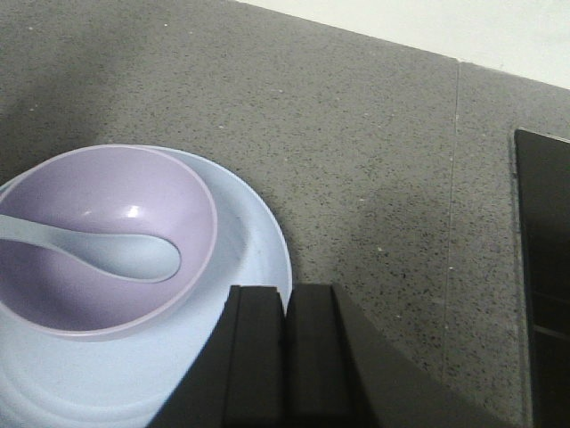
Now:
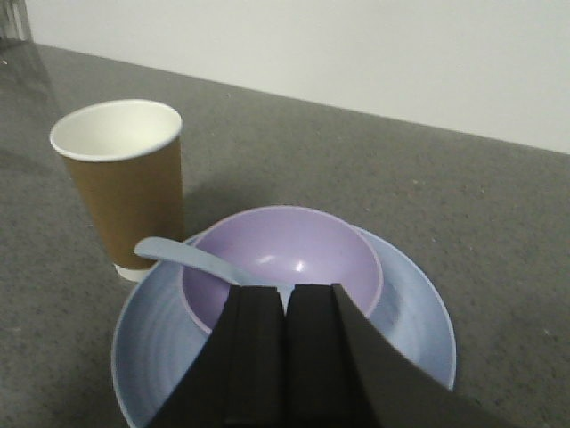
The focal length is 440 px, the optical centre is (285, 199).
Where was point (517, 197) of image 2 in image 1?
[369, 103]
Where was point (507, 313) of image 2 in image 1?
[346, 232]
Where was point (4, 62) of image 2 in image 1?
out of view
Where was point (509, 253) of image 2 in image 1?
[355, 168]
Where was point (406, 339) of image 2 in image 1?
[250, 275]
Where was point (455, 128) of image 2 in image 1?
[317, 20]
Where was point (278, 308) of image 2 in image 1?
on the gripper
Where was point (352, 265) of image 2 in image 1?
[193, 207]
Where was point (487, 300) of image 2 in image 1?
[330, 220]
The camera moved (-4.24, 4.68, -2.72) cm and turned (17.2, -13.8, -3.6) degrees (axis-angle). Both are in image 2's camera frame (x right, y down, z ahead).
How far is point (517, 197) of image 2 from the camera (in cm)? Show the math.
Same point in image 1: (369, 103)
Lens distortion: small
Corrected for the turn = (369, 103) rotated by (-17.2, 13.8, 3.6) degrees = (487, 244)
Parallax in y = 244 − 197 = 47 px
Pixels from centre = 244 − 199 = 45 px
Depth = (focal length × move down − pixels from centre × move ahead) / parallax = (440 × 4.68 − 45 × (-2.72)) / 47 = (2059.2 − (-122.4)) / 47 = 2181.6 / 47 = 46.4 cm
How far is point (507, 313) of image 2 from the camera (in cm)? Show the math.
Same point in image 1: (346, 232)
Lens distortion: small
Corrected for the turn = (346, 232) rotated by (-17.2, 13.8, 3.6) degrees = (463, 388)
Parallax in y = 388 − 313 = 75 px
Pixels from centre = 388 − 199 = 189 px
Depth = (focal length × move down − pixels from centre × move ahead) / parallax = (440 × 4.68 − 189 × (-2.72)) / 75 = (2059.2 − (-514.08)) / 75 = 2573.28 / 75 = 34.3 cm
